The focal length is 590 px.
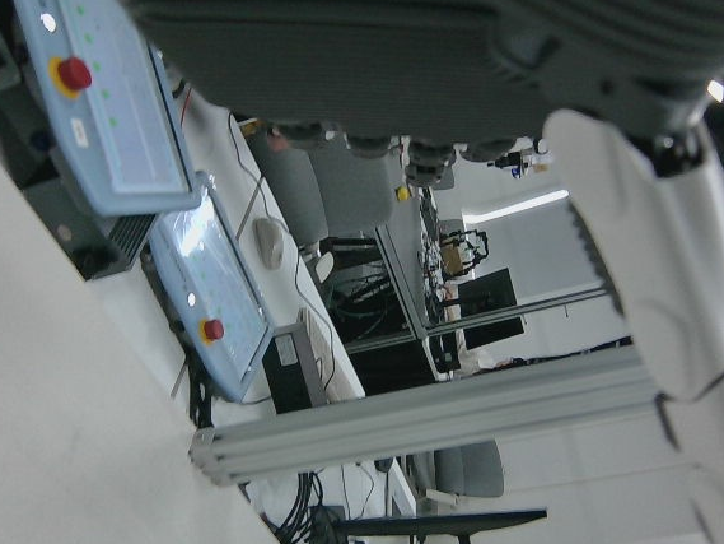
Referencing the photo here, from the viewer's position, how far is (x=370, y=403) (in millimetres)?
624

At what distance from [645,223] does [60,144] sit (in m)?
0.541

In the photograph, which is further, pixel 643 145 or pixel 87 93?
pixel 87 93

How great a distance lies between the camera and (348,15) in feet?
0.274

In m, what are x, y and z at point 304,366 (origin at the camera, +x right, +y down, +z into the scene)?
(-0.101, 0.167, 1.041)

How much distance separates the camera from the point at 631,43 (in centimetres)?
7.4

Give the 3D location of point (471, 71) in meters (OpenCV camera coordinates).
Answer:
(0.017, -0.031, 0.091)

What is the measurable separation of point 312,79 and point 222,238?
0.831 meters

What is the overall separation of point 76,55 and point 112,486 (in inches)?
16.36

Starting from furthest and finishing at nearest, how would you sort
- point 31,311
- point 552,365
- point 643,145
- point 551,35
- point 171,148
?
point 171,148 > point 552,365 > point 31,311 > point 643,145 > point 551,35

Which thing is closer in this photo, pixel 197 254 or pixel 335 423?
pixel 335 423

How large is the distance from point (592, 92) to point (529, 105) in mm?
11

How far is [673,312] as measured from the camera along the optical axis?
17.1 cm

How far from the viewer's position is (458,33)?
0.280ft

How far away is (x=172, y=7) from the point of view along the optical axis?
0.086m

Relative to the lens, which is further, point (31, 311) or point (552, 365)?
point (552, 365)

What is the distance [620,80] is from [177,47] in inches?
2.60

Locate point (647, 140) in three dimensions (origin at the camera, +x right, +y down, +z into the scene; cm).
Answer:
(6.2, -2.9, 12.7)

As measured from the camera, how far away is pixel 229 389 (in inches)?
32.26

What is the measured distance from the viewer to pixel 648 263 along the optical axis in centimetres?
15.9

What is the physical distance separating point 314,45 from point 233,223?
101.7 cm

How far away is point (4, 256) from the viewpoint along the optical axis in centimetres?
46.7

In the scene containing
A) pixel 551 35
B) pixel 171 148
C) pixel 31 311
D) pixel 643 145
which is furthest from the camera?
pixel 171 148
